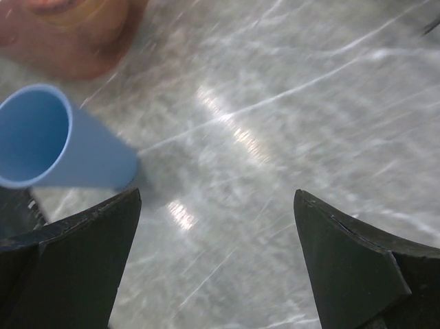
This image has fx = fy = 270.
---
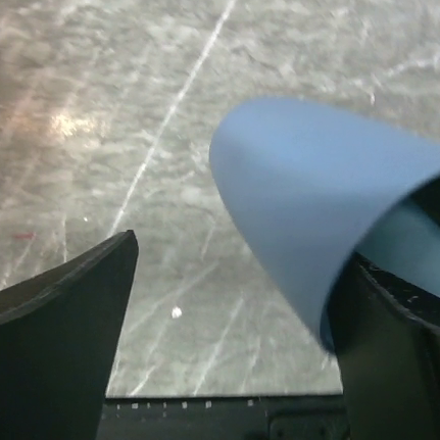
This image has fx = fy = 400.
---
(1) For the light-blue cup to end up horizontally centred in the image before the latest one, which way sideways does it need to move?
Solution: right
